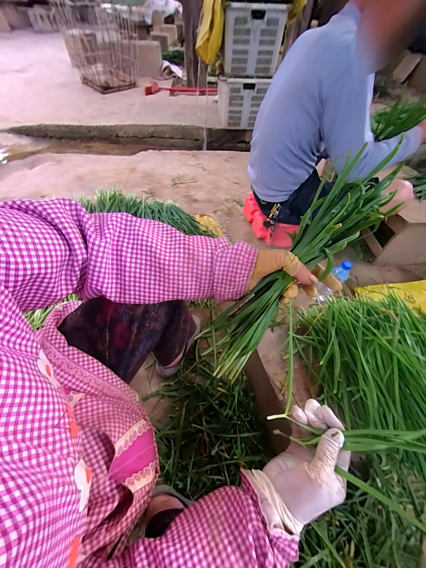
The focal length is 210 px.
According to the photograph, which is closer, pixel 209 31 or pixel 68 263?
pixel 68 263

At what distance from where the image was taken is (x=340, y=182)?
10.16 inches

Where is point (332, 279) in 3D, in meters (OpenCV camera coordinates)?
(0.176, -0.006, 0.309)

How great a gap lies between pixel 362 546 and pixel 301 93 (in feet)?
3.788

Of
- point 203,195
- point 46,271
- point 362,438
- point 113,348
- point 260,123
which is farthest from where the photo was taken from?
point 203,195

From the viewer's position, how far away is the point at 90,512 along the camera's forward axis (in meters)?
0.239

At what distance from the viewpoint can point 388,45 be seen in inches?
29.43

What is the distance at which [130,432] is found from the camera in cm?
29.2

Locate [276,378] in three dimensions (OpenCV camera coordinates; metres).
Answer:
(0.147, 0.220, 0.485)

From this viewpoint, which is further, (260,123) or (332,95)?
(260,123)

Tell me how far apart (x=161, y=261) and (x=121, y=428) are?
0.233 metres

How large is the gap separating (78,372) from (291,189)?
2.972 feet

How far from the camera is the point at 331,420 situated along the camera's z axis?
27.2 cm

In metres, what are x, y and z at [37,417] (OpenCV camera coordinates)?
(-0.150, 0.114, 0.179)

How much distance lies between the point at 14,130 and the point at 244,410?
258.1cm

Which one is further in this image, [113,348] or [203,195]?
[203,195]

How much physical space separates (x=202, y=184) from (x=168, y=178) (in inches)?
9.35

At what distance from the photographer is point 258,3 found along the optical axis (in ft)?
4.307

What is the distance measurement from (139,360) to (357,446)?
1.137ft

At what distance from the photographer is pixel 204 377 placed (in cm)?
66.9

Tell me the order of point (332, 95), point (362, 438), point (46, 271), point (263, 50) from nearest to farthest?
point (46, 271)
point (362, 438)
point (332, 95)
point (263, 50)

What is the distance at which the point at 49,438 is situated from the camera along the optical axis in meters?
0.184

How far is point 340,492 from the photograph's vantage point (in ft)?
0.766
